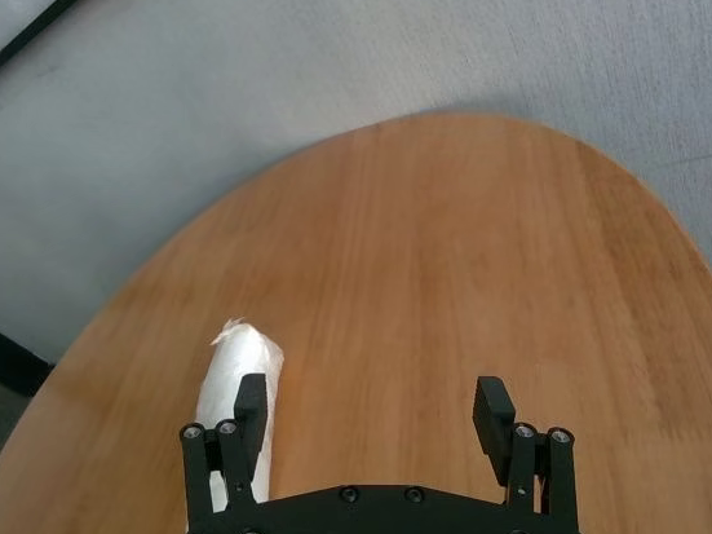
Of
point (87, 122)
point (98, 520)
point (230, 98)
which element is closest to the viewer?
point (98, 520)

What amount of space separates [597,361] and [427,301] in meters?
0.108

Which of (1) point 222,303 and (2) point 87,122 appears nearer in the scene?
(1) point 222,303

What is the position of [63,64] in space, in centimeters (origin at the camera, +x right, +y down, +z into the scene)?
(-35.5, -24.7, 59.6)

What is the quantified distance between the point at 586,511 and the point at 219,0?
47.6 centimetres

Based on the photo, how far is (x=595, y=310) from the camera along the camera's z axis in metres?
0.258

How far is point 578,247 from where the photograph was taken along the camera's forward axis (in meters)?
0.288

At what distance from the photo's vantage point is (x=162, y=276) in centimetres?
54.8

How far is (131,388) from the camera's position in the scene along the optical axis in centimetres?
43.9

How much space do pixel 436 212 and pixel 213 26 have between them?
0.295 m

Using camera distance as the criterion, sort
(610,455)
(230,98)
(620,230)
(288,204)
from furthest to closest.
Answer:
(230,98)
(288,204)
(620,230)
(610,455)

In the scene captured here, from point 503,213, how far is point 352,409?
157mm

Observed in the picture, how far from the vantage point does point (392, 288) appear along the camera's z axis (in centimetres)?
34.7

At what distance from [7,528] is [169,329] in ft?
0.653

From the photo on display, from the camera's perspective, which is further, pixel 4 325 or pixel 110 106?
pixel 4 325

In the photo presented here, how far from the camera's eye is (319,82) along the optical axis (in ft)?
1.619

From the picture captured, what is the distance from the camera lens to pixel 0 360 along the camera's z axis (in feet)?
6.801

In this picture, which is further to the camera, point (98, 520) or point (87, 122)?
point (87, 122)

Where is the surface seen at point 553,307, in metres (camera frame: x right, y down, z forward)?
(0.104, 0.021, 0.272)

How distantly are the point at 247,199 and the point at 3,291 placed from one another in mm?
1387

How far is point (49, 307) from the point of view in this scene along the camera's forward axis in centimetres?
148.7

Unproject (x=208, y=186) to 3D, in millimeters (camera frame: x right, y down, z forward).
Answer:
(-205, -112, 701)

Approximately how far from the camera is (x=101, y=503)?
36.1 centimetres
